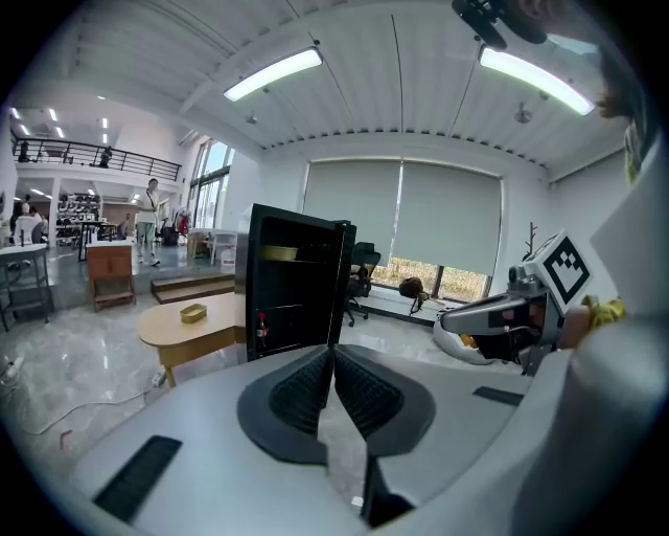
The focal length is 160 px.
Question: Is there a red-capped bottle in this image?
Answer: yes

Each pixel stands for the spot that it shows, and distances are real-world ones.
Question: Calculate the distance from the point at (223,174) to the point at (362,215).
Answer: ~3.75 meters

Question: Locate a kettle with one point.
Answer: I can't tell, because I don't see any kettle.

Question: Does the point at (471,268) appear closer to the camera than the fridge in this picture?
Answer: no

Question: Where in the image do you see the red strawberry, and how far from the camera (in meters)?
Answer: The camera can't see the red strawberry from here.

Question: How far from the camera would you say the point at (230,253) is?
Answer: ~2.90 meters

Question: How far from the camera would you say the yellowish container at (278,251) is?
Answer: ~0.57 meters

